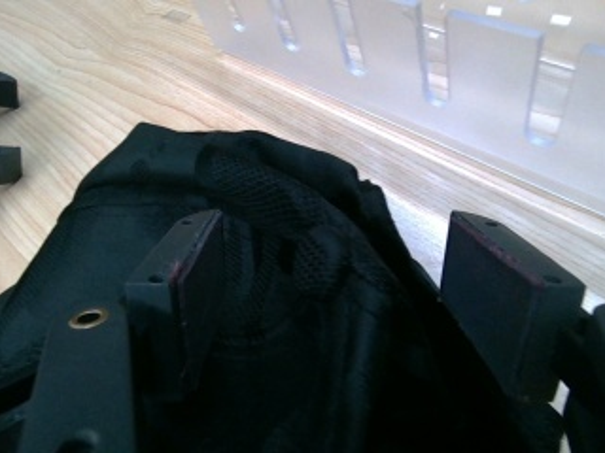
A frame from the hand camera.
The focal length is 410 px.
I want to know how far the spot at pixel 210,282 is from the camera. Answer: 3.4 inches.
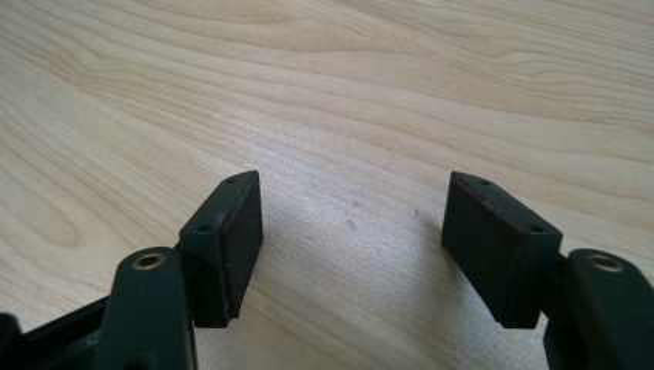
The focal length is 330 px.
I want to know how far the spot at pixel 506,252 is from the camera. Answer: 2.6 inches.
